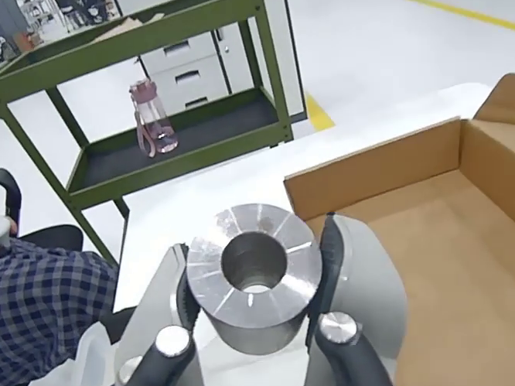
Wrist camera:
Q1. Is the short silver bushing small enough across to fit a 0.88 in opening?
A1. No.

